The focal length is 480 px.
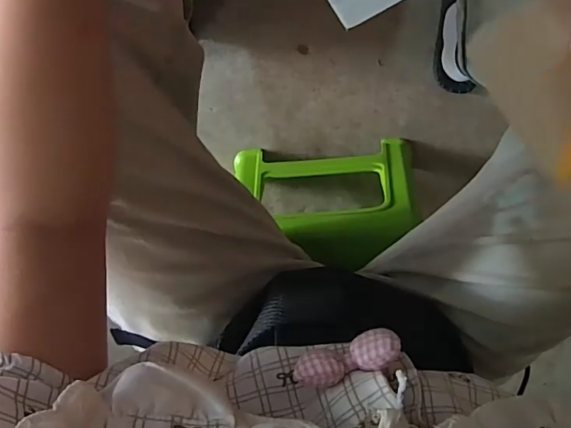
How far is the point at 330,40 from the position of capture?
689mm

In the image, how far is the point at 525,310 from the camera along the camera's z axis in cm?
35.9

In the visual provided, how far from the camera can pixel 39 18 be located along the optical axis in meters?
0.17

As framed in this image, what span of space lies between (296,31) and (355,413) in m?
0.60

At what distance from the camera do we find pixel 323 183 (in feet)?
2.63

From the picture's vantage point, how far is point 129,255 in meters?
0.33

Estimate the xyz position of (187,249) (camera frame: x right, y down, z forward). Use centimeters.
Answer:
(-7.1, 2.6, 34.6)

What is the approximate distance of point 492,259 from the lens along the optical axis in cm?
36.5

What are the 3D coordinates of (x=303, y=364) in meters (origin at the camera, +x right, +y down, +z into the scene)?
(0.009, 0.075, 0.229)

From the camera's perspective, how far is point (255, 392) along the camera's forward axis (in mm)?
239

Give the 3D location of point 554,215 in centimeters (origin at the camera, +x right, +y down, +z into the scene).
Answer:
(20.3, 0.6, 32.3)

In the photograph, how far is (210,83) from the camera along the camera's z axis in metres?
0.74

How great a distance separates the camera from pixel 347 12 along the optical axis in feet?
0.70
